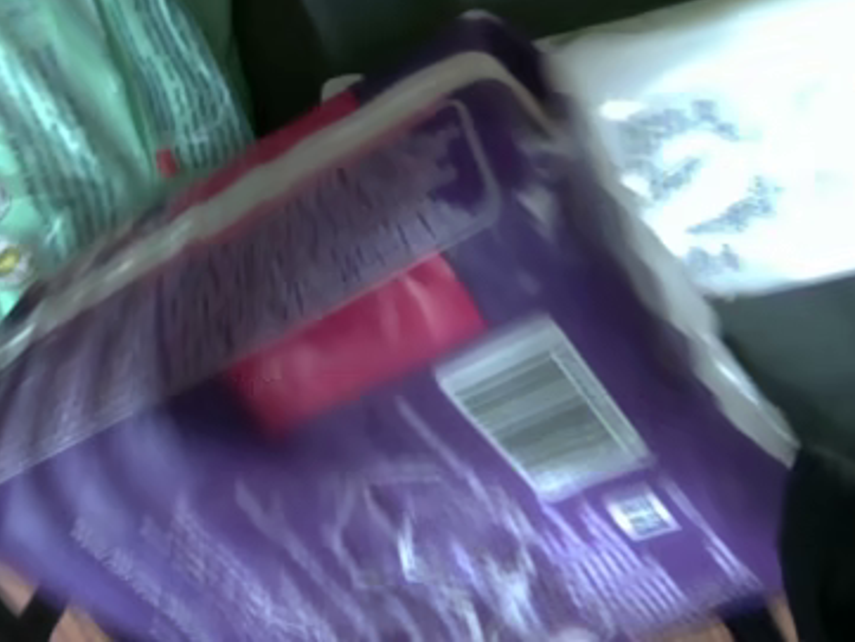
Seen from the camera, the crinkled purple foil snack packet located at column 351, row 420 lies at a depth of 11 centimetres.
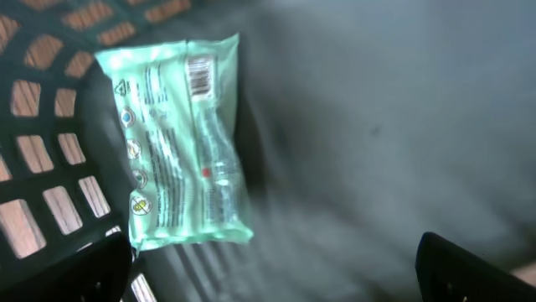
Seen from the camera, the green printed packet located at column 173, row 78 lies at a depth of 17 centimetres.
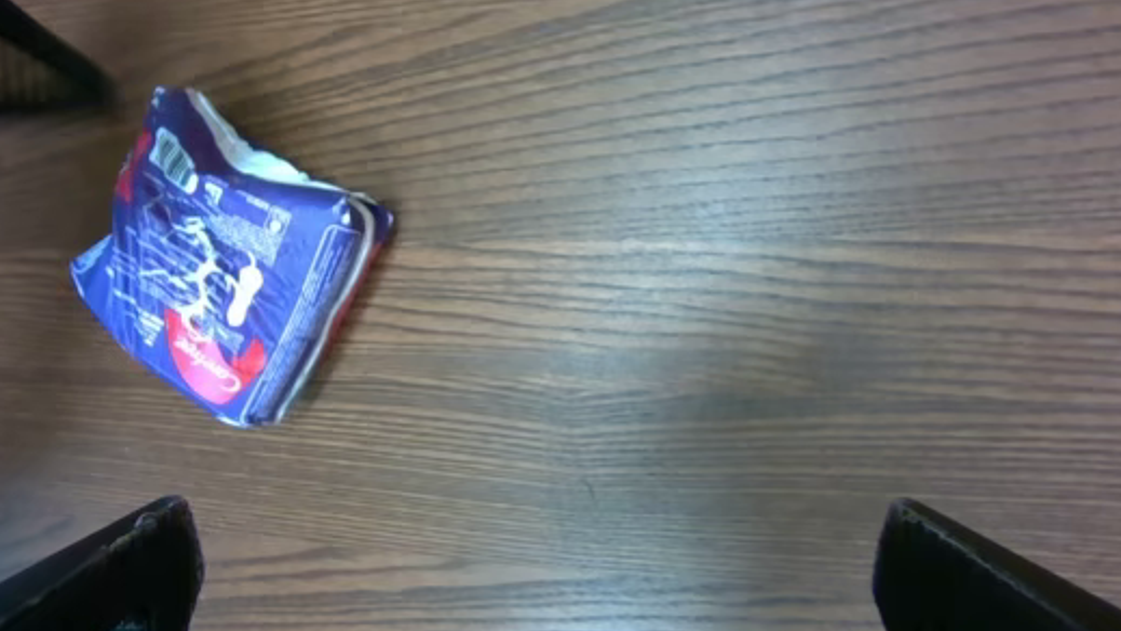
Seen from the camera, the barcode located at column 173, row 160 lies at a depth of 34 centimetres.
